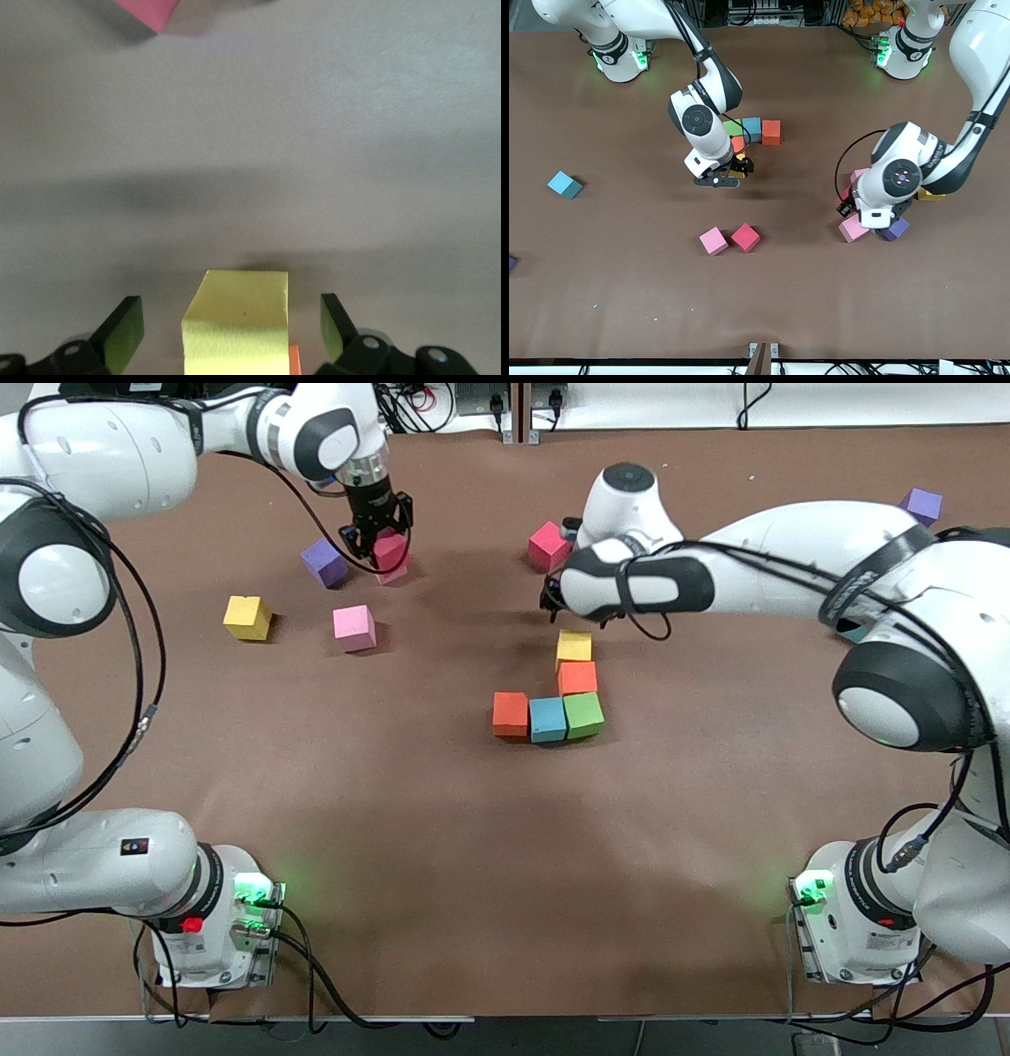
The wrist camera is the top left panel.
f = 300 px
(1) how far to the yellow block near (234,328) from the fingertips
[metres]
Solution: 0.015
